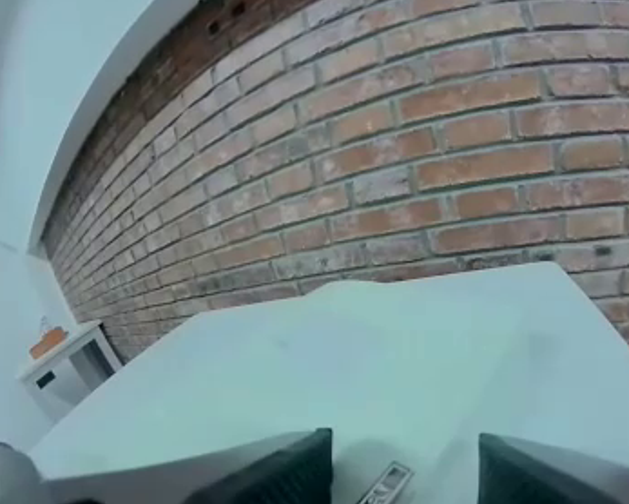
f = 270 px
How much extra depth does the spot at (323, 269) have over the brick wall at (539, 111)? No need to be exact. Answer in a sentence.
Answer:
Seen from the camera, the spot at (323, 269) lies further off than the brick wall at (539, 111) by about 293 millimeters.
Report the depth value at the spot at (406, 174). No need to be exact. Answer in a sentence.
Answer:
In this image, the depth of the spot at (406, 174) is roughly 462 millimeters.
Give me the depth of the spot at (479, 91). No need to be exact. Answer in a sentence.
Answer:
From where the picture was taken, the spot at (479, 91) is about 362 millimeters away.
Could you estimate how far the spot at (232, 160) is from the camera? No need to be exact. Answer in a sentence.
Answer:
The camera is separated from the spot at (232, 160) by 651 millimeters.
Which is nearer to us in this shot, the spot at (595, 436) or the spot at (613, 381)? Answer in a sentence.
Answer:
Looking at the spot at (595, 436) and the spot at (613, 381), what sits nearer the lens is the spot at (595, 436).
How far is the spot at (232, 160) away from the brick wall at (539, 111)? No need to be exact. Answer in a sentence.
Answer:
The Euclidean distance from the spot at (232, 160) to the brick wall at (539, 111) measures 615 millimeters.
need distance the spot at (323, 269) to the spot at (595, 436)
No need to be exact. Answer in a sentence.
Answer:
Going straight from the spot at (323, 269) to the spot at (595, 436) covers 553 millimeters.
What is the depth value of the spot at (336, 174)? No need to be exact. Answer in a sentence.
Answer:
The distance between the lens and the spot at (336, 174) is 532 millimeters.
